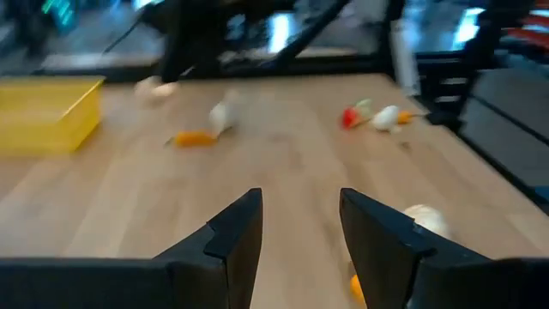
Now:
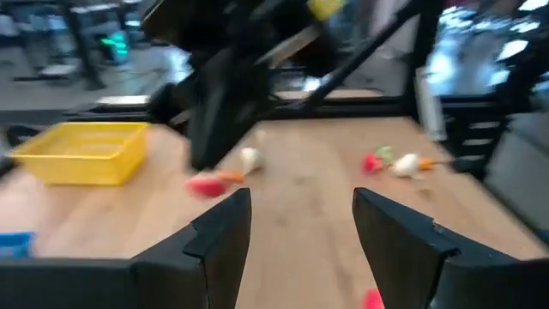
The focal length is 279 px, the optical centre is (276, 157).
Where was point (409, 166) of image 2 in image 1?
[388, 120]
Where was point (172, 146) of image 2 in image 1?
[133, 108]
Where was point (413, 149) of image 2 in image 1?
[391, 103]
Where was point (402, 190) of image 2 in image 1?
[382, 143]
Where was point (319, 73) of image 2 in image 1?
moved
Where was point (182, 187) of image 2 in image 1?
[146, 151]
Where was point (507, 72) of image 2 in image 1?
[477, 28]
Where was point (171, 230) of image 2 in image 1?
[138, 195]
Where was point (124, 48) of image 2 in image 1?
[70, 13]
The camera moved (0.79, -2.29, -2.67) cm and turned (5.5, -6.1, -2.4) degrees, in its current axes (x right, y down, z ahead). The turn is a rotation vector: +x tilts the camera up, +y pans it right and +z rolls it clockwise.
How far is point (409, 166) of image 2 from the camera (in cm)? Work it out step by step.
Same point in image 1: (388, 120)
Lens distortion: small
With the camera's turn undone = (388, 120) rotated by (-5.5, 6.1, 2.4) degrees = (424, 151)
Disparity in x = 424 − 409 = 15 px
Pixels from centre = 424 − 276 = 148 px
Depth = (focal length × move right − pixels from centre × move ahead) / disparity = (279 × 0.79 − 148 × (-2.67)) / 15 = (220.41 − (-395.16)) / 15 = 615.57 / 15 = 41.0 cm
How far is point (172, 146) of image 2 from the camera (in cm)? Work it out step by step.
Same point in image 1: (133, 108)
Lens distortion: small
With the camera's turn undone = (133, 108) rotated by (-5.5, 6.1, 2.4) degrees = (172, 132)
Disparity in y = 132 − 146 = -14 px
Pixels from centre = 132 − 157 = -25 px
Depth = (focal length × move down − pixels from centre × move ahead) / disparity = (279 × (-2.29) − (-25) × (-2.67)) / (-14) = (-638.91 − 66.75) / (-14) = -705.66 / (-14) = 50.4 cm
